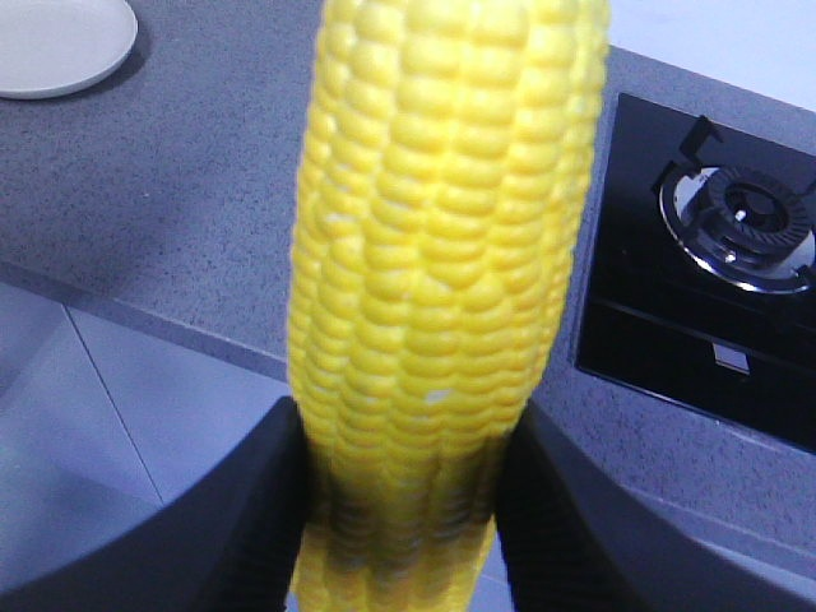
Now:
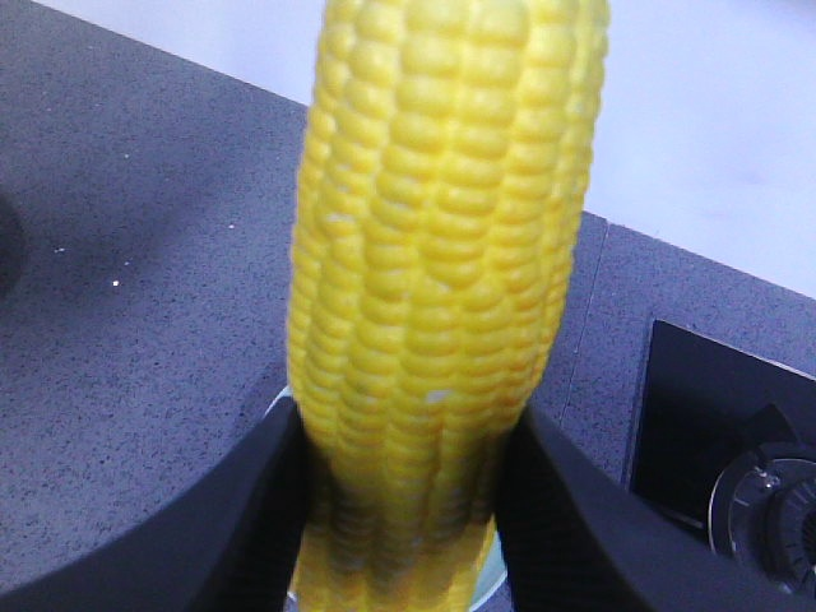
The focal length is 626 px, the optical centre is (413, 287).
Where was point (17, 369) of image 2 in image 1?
[175, 100]
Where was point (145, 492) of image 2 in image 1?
[276, 167]
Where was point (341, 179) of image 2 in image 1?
moved
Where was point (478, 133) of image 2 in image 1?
moved
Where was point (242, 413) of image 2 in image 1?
hidden
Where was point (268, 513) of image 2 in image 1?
on the gripper
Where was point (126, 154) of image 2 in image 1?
out of view
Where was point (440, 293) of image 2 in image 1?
moved
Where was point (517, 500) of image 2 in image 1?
on the gripper
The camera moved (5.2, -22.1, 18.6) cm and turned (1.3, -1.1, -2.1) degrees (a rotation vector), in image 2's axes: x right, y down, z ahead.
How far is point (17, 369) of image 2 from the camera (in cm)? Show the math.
In image 1: (175, 100)
Lens distortion: small
Without the rotation = (175, 100) rotated by (-1.3, 1.1, 2.1) degrees = (197, 108)
Parallax in y = 108 - 369 = -261 px
Pixels from centre = 108 - 287 = -179 px
Depth = (focal length · move down - pixels from centre · move ahead) / parallax = (626 · (-22.1) - (-179) · 18.6) / (-261) = (-13834.6 - (-3329.4)) / (-261) = -10505.2 / (-261) = 40.2 cm
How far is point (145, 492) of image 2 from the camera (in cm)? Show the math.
In image 1: (276, 167)
Lens distortion: small
Without the rotation = (276, 167) rotated by (-1.3, 1.1, 2.1) degrees = (293, 177)
Parallax in y = 177 - 492 = -315 px
Pixels from centre = 177 - 287 = -110 px
Depth = (focal length · move down - pixels from centre · move ahead) / parallax = (626 · (-22.1) - (-110) · 18.6) / (-315) = (-13834.6 - (-2046)) / (-315) = -11788.6 / (-315) = 37.4 cm
